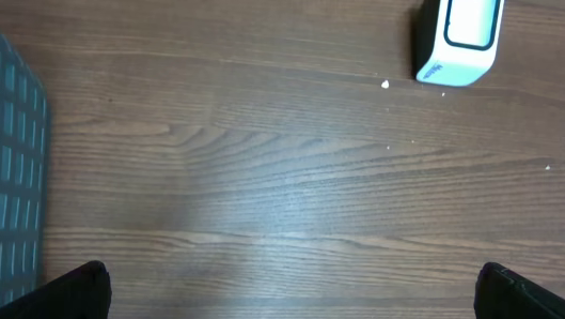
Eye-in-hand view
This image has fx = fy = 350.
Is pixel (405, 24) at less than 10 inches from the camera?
No

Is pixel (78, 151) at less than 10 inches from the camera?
No

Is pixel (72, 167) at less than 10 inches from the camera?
No

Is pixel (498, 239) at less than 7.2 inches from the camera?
No

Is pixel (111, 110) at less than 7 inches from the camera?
No

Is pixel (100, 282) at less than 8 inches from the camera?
Yes

